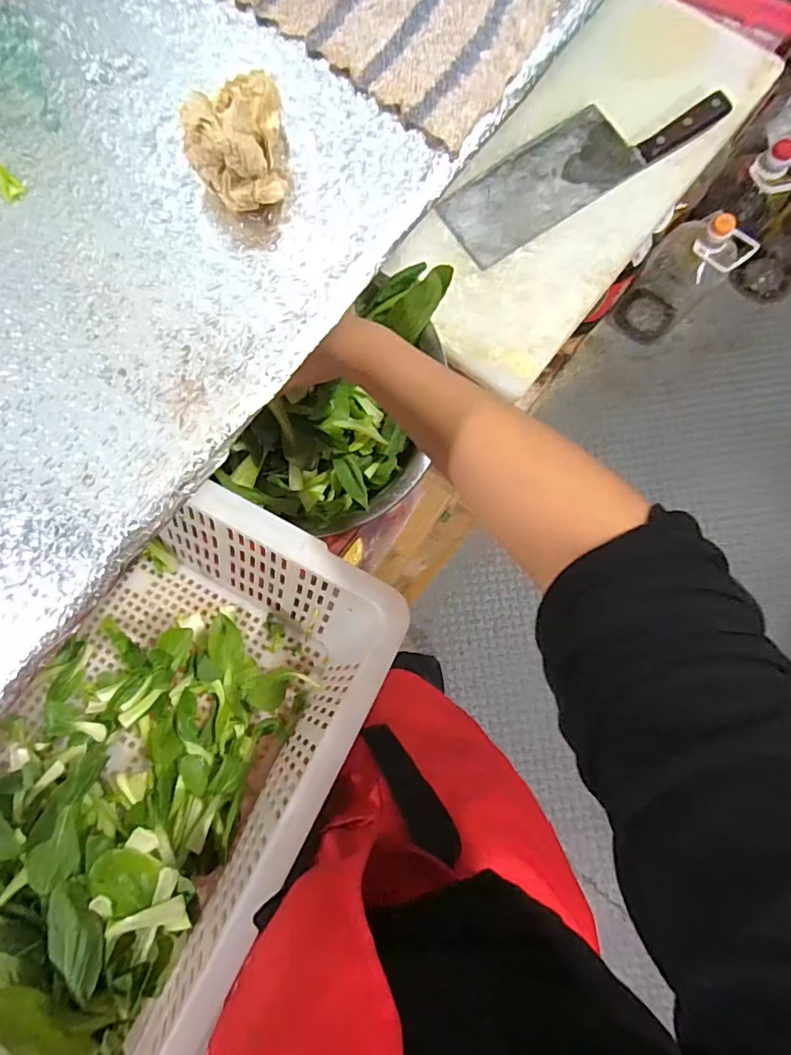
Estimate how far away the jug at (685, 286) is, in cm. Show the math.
Edges: (614, 327), (736, 217)
True size: about 37.5 cm
Size in the image = sqrt((736 - 614)^2 + (327 - 217)^2) = 164 px
Focal length: about 540 px
Depth = focal length * true size / size in the image = 540 * 37.5 / 164 = 123.5 cm
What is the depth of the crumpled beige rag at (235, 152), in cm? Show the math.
Edges: (240, 73), (240, 215)
True size: about 4.9 cm
Size in the image = 215 - 73 = 142 px
Depth = focal length * true size / size in the image = 540 * 4.9 / 142 = 18.6 cm
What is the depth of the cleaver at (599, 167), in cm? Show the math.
Edges: (465, 252), (720, 92)
True size: about 36.7 cm
Size in the image = sqrt((720 - 465)^2 + (252 - 92)^2) = 301 px
Depth = focal length * true size / size in the image = 540 * 36.7 / 301 = 65.8 cm
